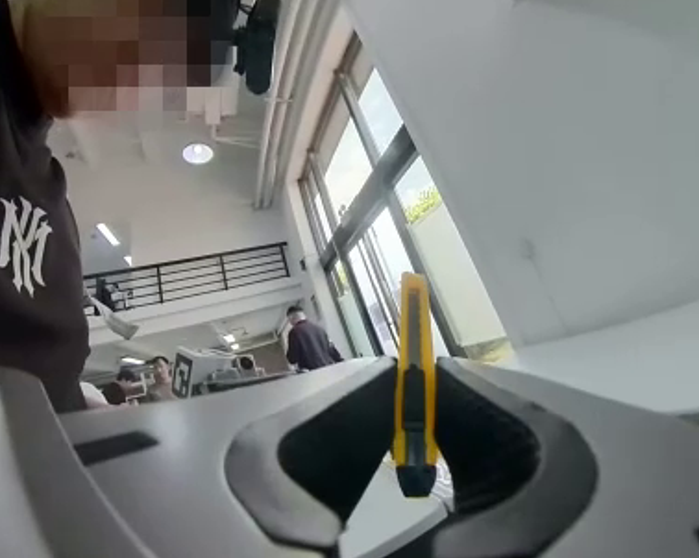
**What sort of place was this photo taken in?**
It was taken in a large indoor workspace with tall windows and a railed upper level.

**Based on this photo, what's the distance between the spot at pixel x=629, y=348 and the spot at x=646, y=109 (m)? Answer in a sentence.**
The distance of the spot at pixel x=629, y=348 from the spot at x=646, y=109 is about 0.95 m.

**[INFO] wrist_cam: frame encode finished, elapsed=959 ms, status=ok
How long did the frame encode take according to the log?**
The frame encode took 959 ms.

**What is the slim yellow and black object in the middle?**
a utility knife

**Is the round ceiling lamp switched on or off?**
The round ceiling lamp is switched on.

